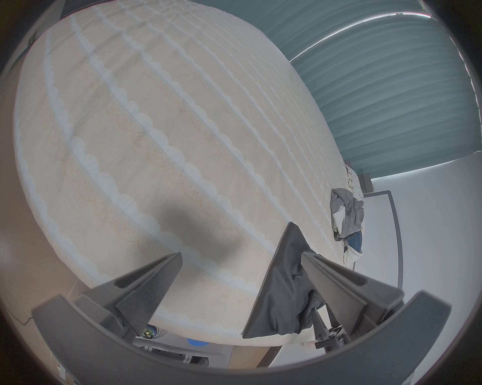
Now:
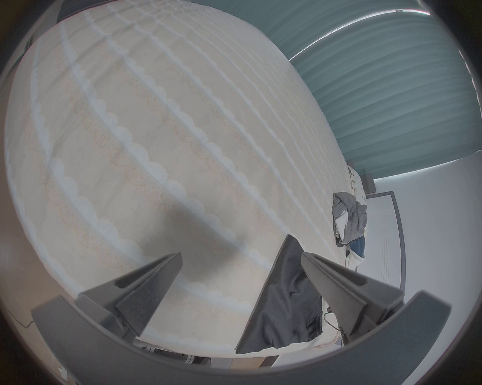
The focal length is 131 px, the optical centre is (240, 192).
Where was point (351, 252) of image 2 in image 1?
[349, 247]
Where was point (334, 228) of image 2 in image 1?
[332, 222]
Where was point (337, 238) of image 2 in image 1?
[335, 232]
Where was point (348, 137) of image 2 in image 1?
[346, 136]
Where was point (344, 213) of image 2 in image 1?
[341, 208]
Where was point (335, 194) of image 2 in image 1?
[333, 190]
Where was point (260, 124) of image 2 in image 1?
[264, 120]
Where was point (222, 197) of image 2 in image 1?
[232, 181]
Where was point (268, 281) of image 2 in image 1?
[273, 264]
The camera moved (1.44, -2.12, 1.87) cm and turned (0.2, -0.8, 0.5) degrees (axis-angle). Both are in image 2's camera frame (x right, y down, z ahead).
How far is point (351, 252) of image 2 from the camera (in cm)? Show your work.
Match in image 1: (349, 247)
Lens distortion: too large to triangulate
Estimated depth: about 55.7 cm
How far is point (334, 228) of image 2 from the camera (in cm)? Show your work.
Match in image 1: (332, 222)
Lens distortion: too large to triangulate
Estimated depth: about 44.7 cm
